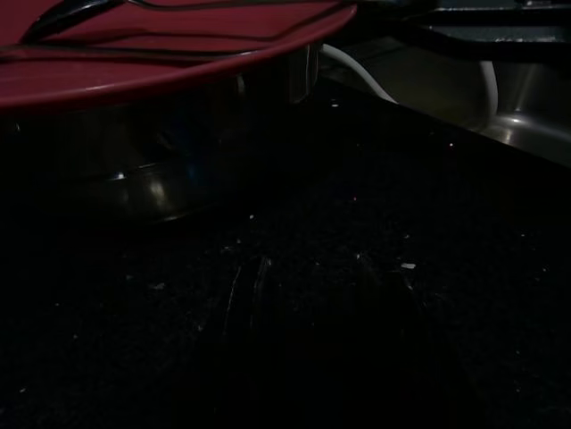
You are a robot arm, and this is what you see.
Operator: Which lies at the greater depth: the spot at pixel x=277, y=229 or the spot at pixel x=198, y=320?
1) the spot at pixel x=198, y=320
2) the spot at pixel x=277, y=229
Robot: 2
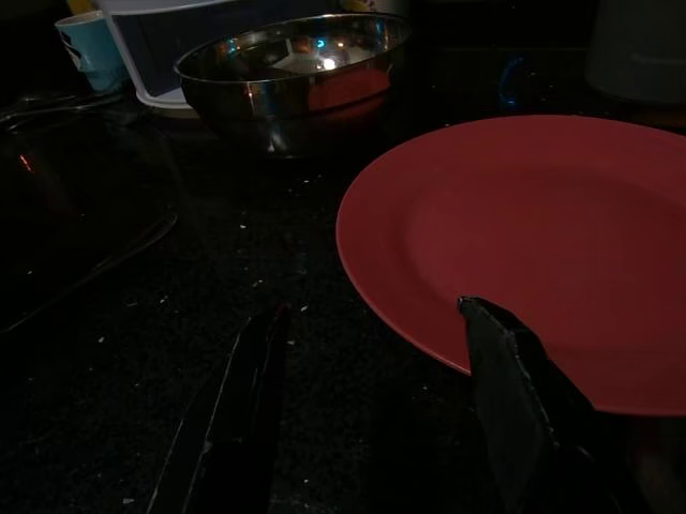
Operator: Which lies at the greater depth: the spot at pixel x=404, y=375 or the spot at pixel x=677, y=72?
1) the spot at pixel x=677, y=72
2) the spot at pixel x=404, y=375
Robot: 1
